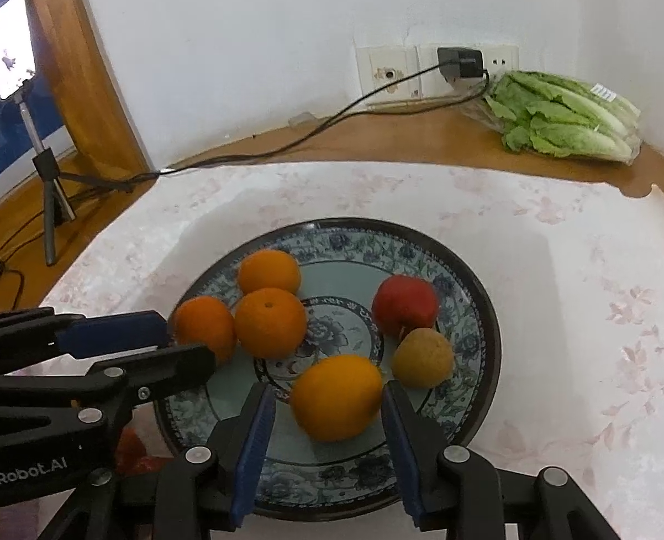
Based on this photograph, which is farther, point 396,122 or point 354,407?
point 396,122

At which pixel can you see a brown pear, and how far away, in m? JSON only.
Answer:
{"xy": [421, 355], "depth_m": 0.132}

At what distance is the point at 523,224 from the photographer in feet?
0.710

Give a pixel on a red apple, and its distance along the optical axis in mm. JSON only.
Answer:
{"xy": [405, 304], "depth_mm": 149}

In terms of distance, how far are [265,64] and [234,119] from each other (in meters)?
0.093

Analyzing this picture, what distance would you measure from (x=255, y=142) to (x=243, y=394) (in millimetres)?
374

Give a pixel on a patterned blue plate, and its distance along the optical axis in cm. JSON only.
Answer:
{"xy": [468, 285], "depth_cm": 16.6}

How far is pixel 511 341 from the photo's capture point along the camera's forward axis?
15.5 centimetres

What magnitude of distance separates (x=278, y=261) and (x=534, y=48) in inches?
22.37

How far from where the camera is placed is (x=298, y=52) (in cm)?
39.7

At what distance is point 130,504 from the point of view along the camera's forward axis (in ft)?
0.180

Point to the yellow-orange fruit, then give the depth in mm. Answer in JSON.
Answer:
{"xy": [336, 397], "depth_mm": 108}

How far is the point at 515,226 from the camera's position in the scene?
0.708 ft

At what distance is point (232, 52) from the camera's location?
0.379 metres

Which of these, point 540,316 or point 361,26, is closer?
point 540,316

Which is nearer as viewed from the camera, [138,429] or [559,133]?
[138,429]

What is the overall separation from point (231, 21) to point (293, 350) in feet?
1.414

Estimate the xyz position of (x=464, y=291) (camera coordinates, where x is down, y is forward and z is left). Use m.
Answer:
(0.010, 0.166, -0.068)

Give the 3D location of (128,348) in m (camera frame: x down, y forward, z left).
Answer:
(0.037, 0.146, 0.102)

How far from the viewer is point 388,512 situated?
10.9 cm

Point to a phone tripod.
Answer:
(48, 164)

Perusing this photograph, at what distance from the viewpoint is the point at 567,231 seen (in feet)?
0.670
